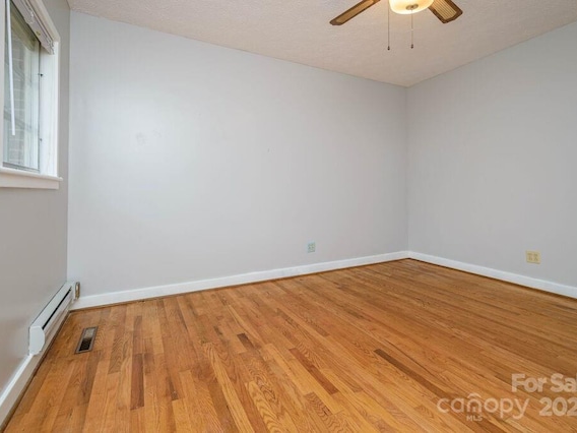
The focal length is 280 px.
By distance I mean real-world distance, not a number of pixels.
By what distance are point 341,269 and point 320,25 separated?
2.68m

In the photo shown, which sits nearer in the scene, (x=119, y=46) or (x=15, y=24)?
(x=15, y=24)

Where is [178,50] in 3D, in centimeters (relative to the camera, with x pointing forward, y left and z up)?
(271, 106, 159)

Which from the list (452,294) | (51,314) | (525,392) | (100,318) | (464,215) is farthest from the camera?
(464,215)

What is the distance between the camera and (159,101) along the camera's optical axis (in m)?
2.64

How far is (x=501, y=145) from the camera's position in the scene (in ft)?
10.1

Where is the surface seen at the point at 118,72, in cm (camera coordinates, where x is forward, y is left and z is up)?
(249, 150, 126)

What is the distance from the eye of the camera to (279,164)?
3.24m

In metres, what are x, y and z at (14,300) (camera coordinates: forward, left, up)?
(1.38, 1.33, -0.41)

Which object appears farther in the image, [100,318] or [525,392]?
[100,318]

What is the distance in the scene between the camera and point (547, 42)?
268 cm

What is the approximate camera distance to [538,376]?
147cm

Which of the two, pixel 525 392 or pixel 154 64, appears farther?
pixel 154 64

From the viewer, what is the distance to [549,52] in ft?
8.75

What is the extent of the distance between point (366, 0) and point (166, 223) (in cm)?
238

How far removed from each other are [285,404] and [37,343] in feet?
4.48

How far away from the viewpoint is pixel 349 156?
371 cm

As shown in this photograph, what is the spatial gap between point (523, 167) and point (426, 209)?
1.23 m

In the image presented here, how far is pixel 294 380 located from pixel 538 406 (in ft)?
3.69

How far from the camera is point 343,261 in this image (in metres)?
3.68

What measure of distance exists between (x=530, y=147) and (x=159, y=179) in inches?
146

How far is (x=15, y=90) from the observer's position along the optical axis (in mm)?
1618

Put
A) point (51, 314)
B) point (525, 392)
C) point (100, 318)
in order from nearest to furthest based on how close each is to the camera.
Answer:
point (525, 392)
point (51, 314)
point (100, 318)
